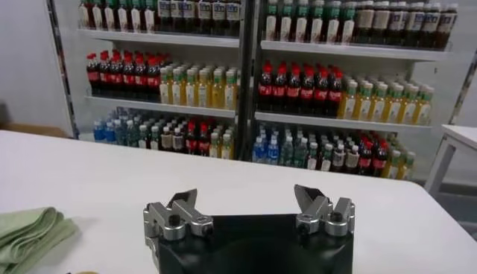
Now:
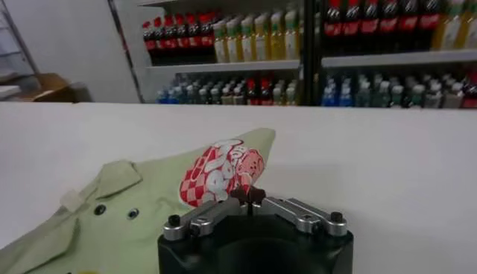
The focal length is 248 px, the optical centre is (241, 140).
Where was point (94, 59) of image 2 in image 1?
[22, 76]
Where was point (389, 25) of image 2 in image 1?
[307, 94]
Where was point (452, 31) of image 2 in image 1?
[350, 106]
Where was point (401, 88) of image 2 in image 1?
[316, 144]
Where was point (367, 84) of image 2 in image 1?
[291, 138]
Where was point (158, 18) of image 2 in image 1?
[105, 52]
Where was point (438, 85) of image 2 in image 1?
[342, 146]
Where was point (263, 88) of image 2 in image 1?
[202, 131]
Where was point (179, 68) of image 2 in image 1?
[122, 102]
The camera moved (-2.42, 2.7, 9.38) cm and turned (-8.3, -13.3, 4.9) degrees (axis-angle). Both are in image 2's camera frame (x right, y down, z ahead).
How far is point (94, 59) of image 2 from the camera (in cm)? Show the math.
Same point in image 1: (22, 76)
Lens distortion: small
Without the rotation = (22, 76) rotated by (8.3, 13.3, -4.9) degrees = (97, 64)
Parallax in y = 64 - 59 = 5 px, too small to triangulate
Estimated depth ≈ 236.0 cm
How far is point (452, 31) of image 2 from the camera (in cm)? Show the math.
Same point in image 1: (350, 106)
Lens distortion: small
Without the rotation = (350, 106) rotated by (8.3, 13.3, -4.9) degrees = (428, 46)
Parallax in x = 428 - 452 = -24 px
Pixels from centre = 428 - 241 = 187 px
Depth = (focal length · move right - pixels from centre · move ahead) / parallax = (248 · (-2.42) - 187 · 9.38) / (-24) = (-600.16 - 1754.06) / (-24) = -2354.22 / (-24) = 98.1 cm
